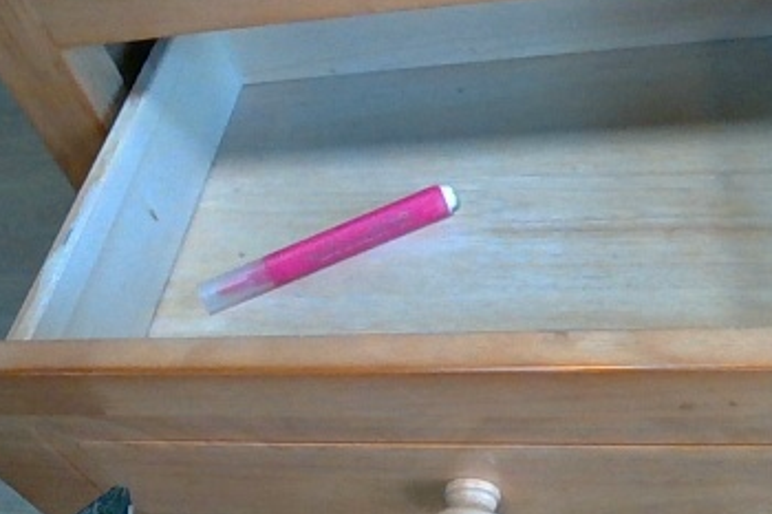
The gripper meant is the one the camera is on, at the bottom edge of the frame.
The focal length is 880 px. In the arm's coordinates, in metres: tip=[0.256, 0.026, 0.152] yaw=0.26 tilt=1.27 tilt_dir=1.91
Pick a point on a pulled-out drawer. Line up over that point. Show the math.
Pulled-out drawer: at (431, 349)
Spot straight below the gripper: below the picture
Gap right in the picture ≈ -0.024 m
Gap up in the picture ≈ 0.107 m
Picture right, in the arm's axes = (cos(yaw), sin(yaw)) = (cos(0.26), sin(0.26)) = (0.966, 0.257)
Picture up, in the arm's axes = (-sin(yaw), cos(yaw)) = (-0.257, 0.966)
Move = gap right × picture right + gap up × picture up = -0.024 × (0.966, 0.257) + 0.107 × (-0.257, 0.966) = (-0.051, 0.097) m
Goal = tip + move = (0.256, 0.026) + (-0.051, 0.097) = (0.205, 0.123) m
Length of the move = √((-0.051)² + 0.097²) = 0.110 m
Lined up already (within 0.02 m)? 0.110 ≥ 0.02, so no
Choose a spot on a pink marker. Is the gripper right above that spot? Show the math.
Pink marker: at (331, 250)
Spot straight below the gripper: below the picture
Gap right in the picture ≈ -0.089 m
Gap up in the picture ≈ 0.252 m
Picture right, in the arm's axes = (cos(yaw), sin(yaw)) = (cos(0.26), sin(0.26)) = (0.966, 0.257)
Picture up, in the arm's axes = (-sin(yaw), cos(yaw)) = (-0.257, 0.966)
Move = gap right × picture right + gap up × picture up = -0.089 × (0.966, 0.257) + 0.252 × (-0.257, 0.966) = (-0.151, 0.221) m
Goal = tip + move = (0.256, 0.026) + (-0.151, 0.221) = (0.105, 0.247) m
Length of the move = √((-0.151)² + 0.221²) = 0.268 m
Lined up (within 0.02 m)? 0.268 ≥ 0.02, so no
